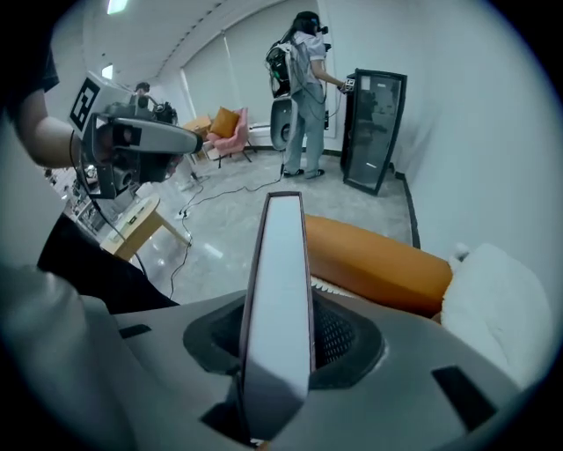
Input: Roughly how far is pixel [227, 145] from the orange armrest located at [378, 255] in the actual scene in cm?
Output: 231 centimetres
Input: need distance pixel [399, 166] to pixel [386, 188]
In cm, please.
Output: 42 centimetres
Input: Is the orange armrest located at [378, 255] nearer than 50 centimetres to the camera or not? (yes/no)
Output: Yes
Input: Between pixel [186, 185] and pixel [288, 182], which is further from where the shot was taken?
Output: Pixel [186, 185]
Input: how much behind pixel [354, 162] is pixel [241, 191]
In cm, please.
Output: 37 centimetres
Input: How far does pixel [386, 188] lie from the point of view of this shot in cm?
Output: 121 centimetres
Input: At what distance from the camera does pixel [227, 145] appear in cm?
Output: 182 centimetres
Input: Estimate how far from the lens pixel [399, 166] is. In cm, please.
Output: 123 centimetres
